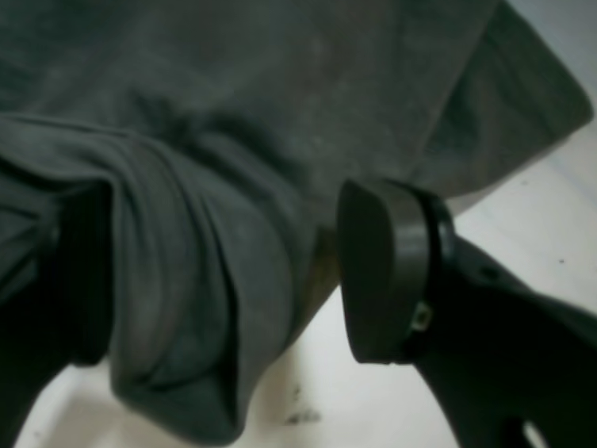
Please report the distance between the lens and point (285, 162).
A) 14.5 centimeters
B) 27.3 centimeters
A
Tell me: point (491, 396) or point (484, 110), which is nearer the camera?
A) point (491, 396)
B) point (484, 110)
A
How far off is point (556, 155) from whoever took this picture?
A) 16.1 centimeters
B) 55.0 centimeters
C) 36.5 centimeters
D) 24.3 centimeters
A
Tell me the depth offset from point (162, 70) to point (419, 446).
A) 2.8 centimeters
B) 10.4 centimeters
C) 5.4 centimeters
A
Check: point (568, 125) nearer than 8 centimeters to camera?
A) Yes
B) No
B
What is the direct line distance between point (484, 110) and point (419, 446)?
A) 22.4 centimeters
B) 12.6 centimeters
B
